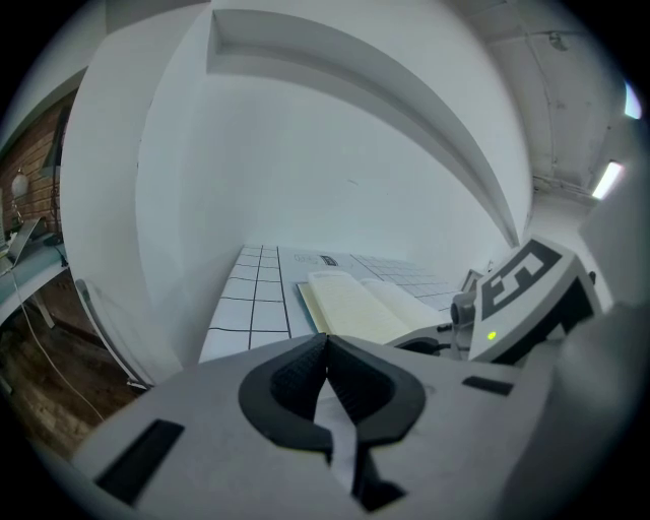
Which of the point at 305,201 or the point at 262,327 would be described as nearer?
the point at 262,327

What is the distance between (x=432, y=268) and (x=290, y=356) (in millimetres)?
1132

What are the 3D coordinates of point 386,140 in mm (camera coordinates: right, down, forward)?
(244, -479, 502)

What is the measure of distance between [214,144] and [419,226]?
94.3 cm

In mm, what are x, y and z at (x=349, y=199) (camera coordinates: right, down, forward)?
(91, -228, 554)

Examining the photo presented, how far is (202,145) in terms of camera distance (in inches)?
12.70

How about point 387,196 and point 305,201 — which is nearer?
point 305,201

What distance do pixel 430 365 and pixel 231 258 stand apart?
22.65 inches

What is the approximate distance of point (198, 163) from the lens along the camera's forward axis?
0.339 meters

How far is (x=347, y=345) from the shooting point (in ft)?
0.282

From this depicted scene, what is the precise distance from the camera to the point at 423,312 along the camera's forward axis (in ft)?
0.923

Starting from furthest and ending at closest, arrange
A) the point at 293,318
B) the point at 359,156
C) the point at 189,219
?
the point at 359,156 → the point at 189,219 → the point at 293,318

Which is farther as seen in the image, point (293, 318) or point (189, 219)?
point (189, 219)

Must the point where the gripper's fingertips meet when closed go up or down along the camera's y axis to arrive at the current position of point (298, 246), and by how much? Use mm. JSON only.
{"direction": "up", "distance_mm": 103}

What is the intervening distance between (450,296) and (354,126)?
69.1cm

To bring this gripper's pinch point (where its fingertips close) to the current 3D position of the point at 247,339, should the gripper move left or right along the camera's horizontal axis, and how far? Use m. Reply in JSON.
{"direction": "left", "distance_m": 0.105}

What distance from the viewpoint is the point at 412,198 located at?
650 millimetres

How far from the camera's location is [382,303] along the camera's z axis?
30.0 cm

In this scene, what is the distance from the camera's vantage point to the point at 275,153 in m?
0.412

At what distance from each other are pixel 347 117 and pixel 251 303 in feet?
2.105

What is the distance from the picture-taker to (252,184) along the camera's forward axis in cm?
42.6

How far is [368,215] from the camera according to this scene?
60.6cm

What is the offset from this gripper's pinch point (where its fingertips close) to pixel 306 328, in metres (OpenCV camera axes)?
(-0.036, 0.047, 0.101)

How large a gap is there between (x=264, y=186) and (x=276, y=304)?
0.381 meters

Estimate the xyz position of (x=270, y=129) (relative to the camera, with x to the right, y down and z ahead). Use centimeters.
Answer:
(-17.0, -40.4, 37.5)

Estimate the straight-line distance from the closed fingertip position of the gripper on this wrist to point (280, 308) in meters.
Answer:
0.155

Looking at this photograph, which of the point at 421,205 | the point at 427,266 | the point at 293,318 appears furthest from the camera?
the point at 427,266
